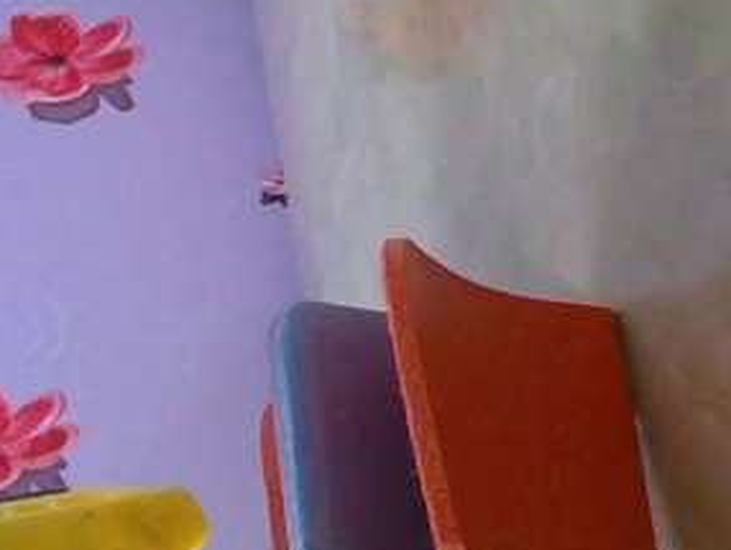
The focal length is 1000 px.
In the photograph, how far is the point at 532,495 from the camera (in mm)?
115

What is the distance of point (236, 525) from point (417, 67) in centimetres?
50.2

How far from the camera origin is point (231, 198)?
739 mm

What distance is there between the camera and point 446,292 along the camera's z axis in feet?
0.36

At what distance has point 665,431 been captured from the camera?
0.14 metres

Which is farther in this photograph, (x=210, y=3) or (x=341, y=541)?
(x=210, y=3)

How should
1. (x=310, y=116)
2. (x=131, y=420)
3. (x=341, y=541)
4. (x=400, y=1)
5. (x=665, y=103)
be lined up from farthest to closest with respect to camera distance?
1. (x=131, y=420)
2. (x=310, y=116)
3. (x=400, y=1)
4. (x=665, y=103)
5. (x=341, y=541)

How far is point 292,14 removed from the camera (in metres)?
0.48

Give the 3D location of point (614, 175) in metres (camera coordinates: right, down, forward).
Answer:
(0.037, -0.015, 0.146)

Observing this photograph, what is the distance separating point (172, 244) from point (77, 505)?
0.49m

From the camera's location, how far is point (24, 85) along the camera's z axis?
2.426ft

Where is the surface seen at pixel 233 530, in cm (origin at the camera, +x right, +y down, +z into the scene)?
(-9.0, 17.6, 69.2)

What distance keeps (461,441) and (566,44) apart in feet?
0.26

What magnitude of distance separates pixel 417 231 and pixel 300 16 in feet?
0.67

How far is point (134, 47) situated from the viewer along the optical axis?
75.4 centimetres

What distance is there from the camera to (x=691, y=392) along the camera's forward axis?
13.1 cm

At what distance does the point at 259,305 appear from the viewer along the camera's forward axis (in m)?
0.72

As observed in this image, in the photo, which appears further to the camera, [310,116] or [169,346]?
[169,346]

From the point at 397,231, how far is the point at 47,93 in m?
0.50

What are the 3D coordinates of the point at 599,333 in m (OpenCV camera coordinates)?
(0.035, 0.009, 0.148)

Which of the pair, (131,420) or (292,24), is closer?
(292,24)

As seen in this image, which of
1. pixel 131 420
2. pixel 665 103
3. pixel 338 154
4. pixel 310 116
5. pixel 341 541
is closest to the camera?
pixel 341 541

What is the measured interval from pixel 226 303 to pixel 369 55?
1.411 ft
